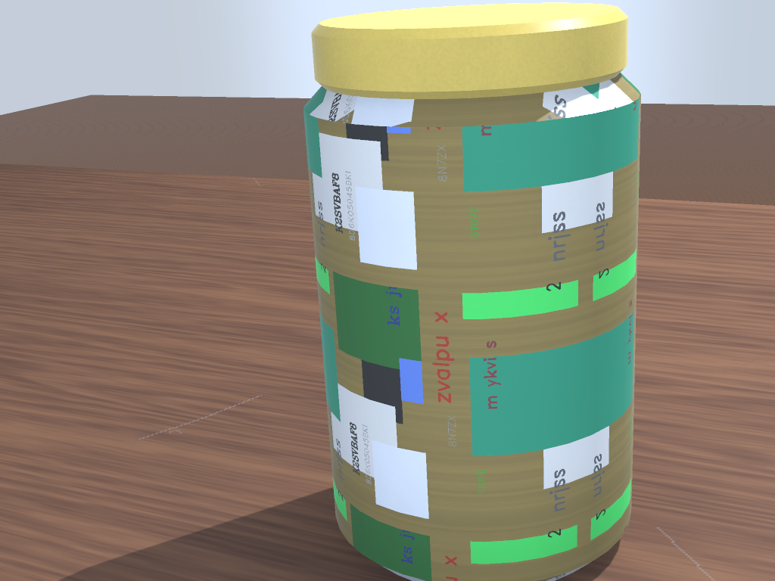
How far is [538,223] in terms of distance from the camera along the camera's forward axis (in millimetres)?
228

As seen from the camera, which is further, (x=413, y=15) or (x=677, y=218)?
(x=677, y=218)

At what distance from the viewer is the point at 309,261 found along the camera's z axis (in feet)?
1.794

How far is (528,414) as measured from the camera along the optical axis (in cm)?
24.2

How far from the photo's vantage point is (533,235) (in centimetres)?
22.8

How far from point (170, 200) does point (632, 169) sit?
1.639 feet

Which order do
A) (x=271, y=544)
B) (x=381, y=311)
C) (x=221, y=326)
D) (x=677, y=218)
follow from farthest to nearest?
(x=677, y=218), (x=221, y=326), (x=271, y=544), (x=381, y=311)

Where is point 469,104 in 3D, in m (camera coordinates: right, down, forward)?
(0.017, -0.040, 0.222)

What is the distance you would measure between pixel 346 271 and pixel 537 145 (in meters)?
0.055

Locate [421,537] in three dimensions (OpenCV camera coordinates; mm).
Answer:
(8, 61, 256)

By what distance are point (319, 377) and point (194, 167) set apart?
3750 millimetres

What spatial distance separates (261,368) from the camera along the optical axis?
0.411 metres

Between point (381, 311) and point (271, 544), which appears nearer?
point (381, 311)

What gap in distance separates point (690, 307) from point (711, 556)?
7.63 inches

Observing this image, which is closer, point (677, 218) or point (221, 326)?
point (221, 326)

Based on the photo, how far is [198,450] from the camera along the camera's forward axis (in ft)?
1.137

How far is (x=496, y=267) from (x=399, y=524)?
7.2 cm

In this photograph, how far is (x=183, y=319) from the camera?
47.1 centimetres

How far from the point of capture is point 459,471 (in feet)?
0.808

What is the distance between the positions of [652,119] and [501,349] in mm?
4486

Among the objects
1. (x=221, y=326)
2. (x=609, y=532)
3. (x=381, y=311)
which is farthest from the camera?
(x=221, y=326)

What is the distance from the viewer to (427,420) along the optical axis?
0.244 m

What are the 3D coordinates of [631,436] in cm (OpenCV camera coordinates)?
(6.4, 3.8, 27.3)
